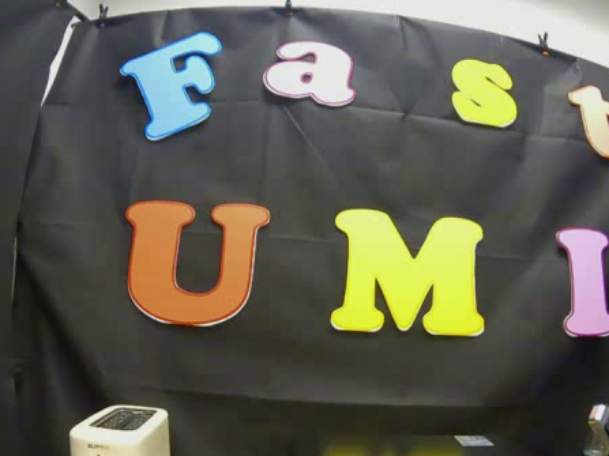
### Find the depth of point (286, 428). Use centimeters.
76.6 centimetres

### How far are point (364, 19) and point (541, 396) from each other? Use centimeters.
116.3 centimetres

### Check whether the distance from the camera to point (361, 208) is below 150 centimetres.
Yep

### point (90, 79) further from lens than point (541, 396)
Yep

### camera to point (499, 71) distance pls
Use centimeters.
106.2 centimetres

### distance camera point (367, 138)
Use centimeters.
97.0 centimetres

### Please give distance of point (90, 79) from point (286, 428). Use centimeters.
106.5 centimetres

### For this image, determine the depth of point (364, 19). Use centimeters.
109.2 centimetres

